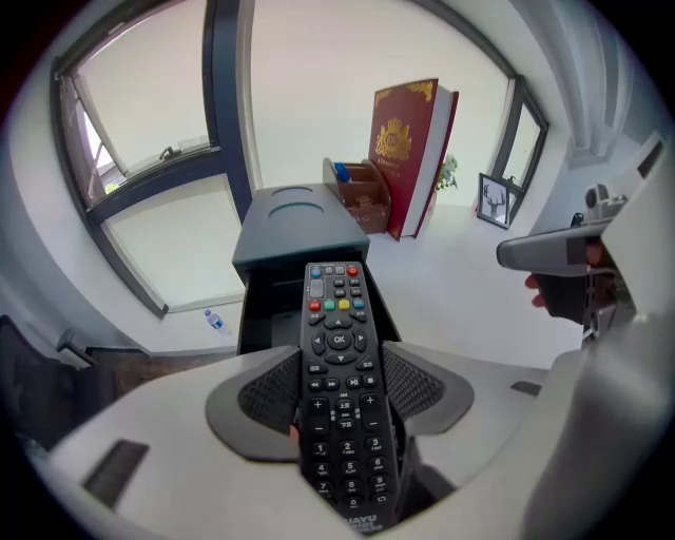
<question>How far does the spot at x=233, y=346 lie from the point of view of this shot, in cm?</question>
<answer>70.8 centimetres</answer>
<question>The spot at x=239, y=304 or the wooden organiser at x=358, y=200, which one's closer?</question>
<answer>The wooden organiser at x=358, y=200</answer>
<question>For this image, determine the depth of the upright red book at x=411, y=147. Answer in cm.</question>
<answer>20.2 centimetres</answer>
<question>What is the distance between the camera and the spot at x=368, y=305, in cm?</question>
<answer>11.7 centimetres</answer>
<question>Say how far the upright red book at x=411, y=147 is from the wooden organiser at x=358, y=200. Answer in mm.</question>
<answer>126 millimetres</answer>
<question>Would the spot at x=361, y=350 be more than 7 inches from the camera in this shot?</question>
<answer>No</answer>
